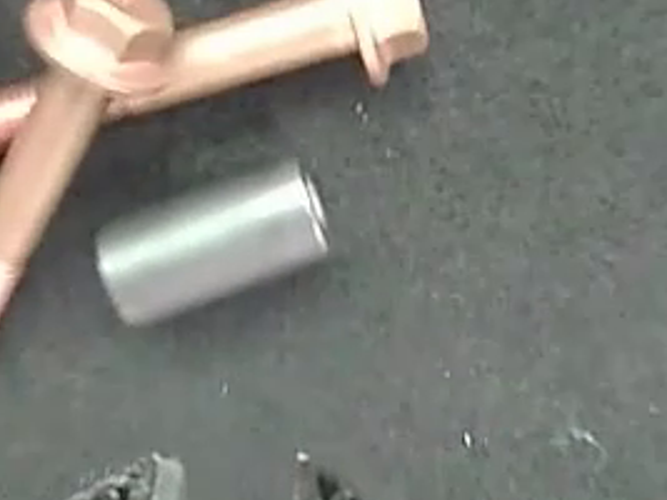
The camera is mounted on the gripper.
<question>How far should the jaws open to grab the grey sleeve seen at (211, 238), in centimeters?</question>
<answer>I'd say 1.8cm.</answer>
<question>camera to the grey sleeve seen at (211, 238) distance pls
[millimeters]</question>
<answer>It's roughly 185mm from the lens.</answer>
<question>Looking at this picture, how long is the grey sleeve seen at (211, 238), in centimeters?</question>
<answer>Estimated 3.9cm.</answer>
